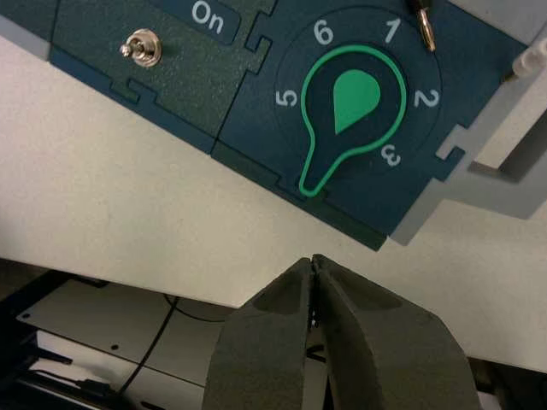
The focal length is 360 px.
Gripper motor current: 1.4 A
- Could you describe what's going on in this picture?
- A dark gripper points toward a blue and dark green panel made of interlocking pieces, lying on a pale surface. The panel has a small metal switch and a green pointer shape surrounded by numbers. Past the edge of the surface, a dark cable and some equipment can be seen below.
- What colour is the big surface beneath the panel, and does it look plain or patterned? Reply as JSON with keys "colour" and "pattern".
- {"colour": "off-white", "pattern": "plain"}
- Find which of the point at (x=108, y=354) and the knob located at (x=347, y=102) lies farther from the camera.
- The point at (x=108, y=354), by depth.
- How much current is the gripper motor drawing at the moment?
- 1.4 A
- Please determine how far apart the knob located at (x=347, y=102) and the point at (x=108, y=354) are. Roughly is fine.
- I get 515 millimeters.
- Which one is farther, camera-wise: the point at (x=73, y=174) or the point at (x=263, y=87)?
- The point at (x=73, y=174), it's more distant.
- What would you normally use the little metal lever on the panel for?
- Switching something on or off
- Compute the depth difference, the point at (x=451, y=222) minus the point at (x=449, y=166). Roughly is fine.
- Just about 97 millimeters.
